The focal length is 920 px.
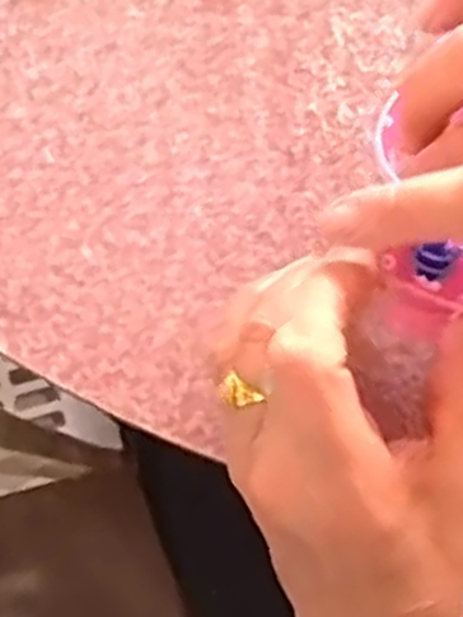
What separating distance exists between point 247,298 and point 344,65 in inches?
4.44

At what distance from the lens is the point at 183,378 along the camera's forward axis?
1.061 feet

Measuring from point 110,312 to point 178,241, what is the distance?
35 millimetres

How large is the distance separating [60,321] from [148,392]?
4.0 centimetres

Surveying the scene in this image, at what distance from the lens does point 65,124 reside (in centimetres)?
34.0

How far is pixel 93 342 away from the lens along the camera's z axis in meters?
0.32

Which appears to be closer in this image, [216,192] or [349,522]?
[349,522]

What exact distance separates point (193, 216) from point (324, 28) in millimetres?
92

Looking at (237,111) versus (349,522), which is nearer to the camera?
(349,522)

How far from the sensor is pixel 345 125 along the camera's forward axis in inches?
13.50

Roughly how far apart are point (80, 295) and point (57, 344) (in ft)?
0.06

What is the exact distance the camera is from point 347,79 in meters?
0.35

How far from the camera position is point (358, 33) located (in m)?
0.35

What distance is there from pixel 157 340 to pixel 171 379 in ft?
0.05

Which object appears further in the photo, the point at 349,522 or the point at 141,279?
the point at 141,279

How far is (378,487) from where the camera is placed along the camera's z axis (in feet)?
0.81

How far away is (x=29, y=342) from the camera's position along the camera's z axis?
323 millimetres

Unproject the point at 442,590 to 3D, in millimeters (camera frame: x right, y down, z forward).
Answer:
(60, 80, 271)

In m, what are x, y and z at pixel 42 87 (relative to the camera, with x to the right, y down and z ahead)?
(-0.071, -0.084, 0.343)

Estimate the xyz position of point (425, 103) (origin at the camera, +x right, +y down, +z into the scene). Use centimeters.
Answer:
(5.3, -5.6, 24.5)

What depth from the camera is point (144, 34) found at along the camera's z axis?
34.8 cm
